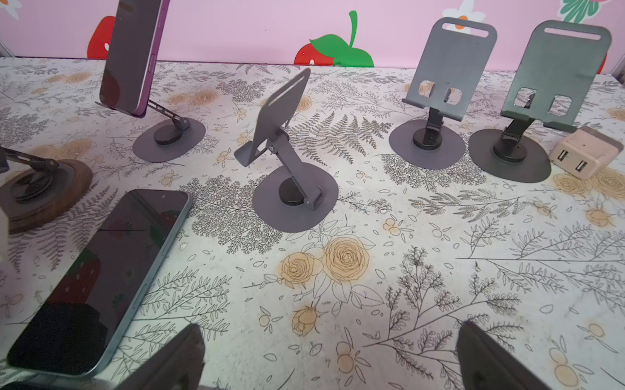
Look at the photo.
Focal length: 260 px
The depth of the point at (x=279, y=210) is 10 inches.
The camera depth at the point at (x=293, y=158) is 9 inches.
The estimated depth of the point at (x=33, y=341) from the camera is 8 inches.
The picture puts the point at (x=80, y=357) at a depth of 7 inches.
Relative to the camera, the point at (x=479, y=100) sits at a depth of 14 inches.
The estimated depth of the point at (x=200, y=262) from the camera is 9 inches.
